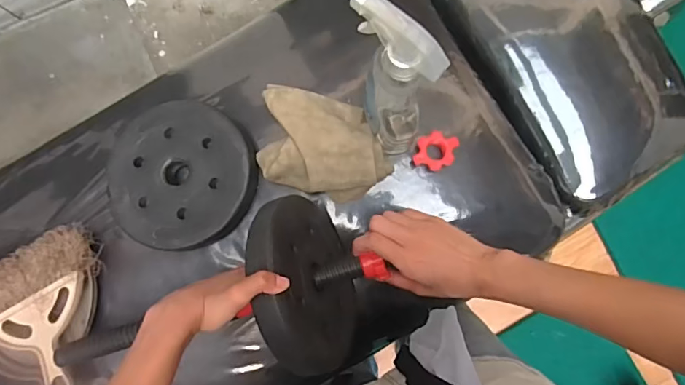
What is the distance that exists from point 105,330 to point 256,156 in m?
0.268

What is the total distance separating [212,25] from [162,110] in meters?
0.769

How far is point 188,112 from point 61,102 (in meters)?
0.918

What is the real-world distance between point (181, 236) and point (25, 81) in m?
1.057

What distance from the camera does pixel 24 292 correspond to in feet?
1.794

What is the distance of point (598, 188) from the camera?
24.80 inches

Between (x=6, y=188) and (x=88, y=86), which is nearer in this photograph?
(x=6, y=188)

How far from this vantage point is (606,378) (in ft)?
3.849

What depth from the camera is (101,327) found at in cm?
56.2

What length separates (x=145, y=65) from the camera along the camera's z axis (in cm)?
127.9

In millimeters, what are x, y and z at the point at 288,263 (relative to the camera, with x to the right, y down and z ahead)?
(-48, 63, 424)

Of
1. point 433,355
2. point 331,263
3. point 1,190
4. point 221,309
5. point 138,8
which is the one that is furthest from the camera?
point 138,8

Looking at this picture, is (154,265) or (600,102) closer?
(154,265)

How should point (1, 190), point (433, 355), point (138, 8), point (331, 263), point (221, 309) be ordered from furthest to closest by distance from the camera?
point (138, 8), point (1, 190), point (331, 263), point (433, 355), point (221, 309)

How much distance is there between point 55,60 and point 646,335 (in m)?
1.460

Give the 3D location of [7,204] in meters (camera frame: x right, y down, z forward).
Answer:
(-0.418, 0.015, 0.607)

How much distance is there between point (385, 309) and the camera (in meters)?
0.676

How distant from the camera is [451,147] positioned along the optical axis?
0.536m

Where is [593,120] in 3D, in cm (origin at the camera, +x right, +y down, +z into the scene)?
(35.2, -10.1, 64.4)

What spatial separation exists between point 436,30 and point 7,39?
49.01 inches

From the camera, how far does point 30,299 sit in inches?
21.39

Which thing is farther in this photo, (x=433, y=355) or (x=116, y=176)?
(x=116, y=176)

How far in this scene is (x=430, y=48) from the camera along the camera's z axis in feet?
1.171
